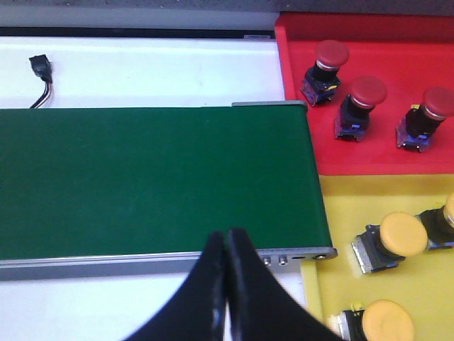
> Relative to the fingertips, is the red button at (331,52) or the yellow button at (386,322) nearer?
The yellow button.
> Does the end effector have to travel left to line up with the yellow tray at (358,200)?
No.
> How far ahead, along the approach direction, is the yellow tray at (358,200) from the gripper fingers? Use meters.
~0.251 meters.
